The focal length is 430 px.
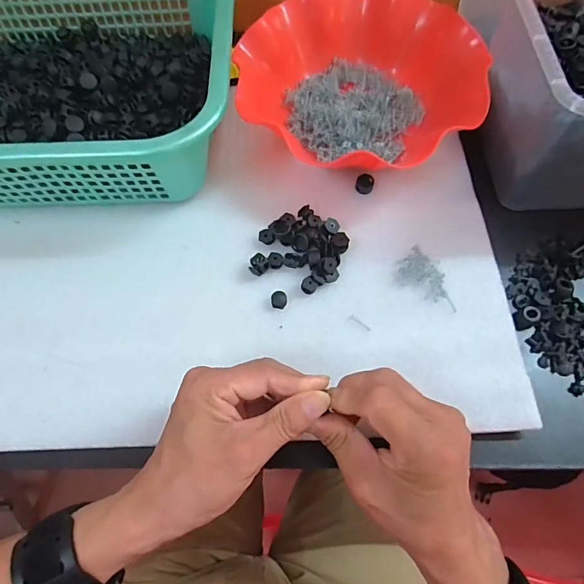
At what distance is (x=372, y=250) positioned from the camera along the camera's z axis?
0.384 m

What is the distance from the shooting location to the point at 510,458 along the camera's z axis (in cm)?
32.4

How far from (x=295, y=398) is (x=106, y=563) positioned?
0.451ft

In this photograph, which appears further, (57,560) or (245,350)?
(245,350)

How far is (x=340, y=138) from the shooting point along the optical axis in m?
0.423

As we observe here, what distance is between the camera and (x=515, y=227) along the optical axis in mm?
402

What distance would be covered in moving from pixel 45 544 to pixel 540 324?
0.382m

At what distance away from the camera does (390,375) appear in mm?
266

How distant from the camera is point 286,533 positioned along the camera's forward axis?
19.32 inches

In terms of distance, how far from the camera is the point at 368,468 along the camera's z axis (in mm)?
259

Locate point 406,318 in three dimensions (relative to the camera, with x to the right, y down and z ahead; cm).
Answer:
(9.3, 2.2, 35.3)

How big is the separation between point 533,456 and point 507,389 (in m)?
0.054

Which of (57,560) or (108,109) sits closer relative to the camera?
(57,560)

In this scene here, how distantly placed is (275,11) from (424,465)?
1.415 ft

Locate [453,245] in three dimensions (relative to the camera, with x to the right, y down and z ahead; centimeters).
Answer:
(14.1, -4.0, 38.1)

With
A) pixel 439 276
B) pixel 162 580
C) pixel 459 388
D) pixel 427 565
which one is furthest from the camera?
pixel 162 580

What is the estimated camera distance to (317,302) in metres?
0.365

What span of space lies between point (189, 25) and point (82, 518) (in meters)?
0.509

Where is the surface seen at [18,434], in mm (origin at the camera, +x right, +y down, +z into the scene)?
(-209, 109, 327)

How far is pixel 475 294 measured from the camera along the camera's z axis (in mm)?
358

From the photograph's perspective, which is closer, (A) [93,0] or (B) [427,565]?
(B) [427,565]

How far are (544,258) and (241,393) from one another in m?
0.294

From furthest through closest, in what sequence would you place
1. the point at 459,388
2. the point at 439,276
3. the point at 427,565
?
the point at 439,276 > the point at 459,388 > the point at 427,565
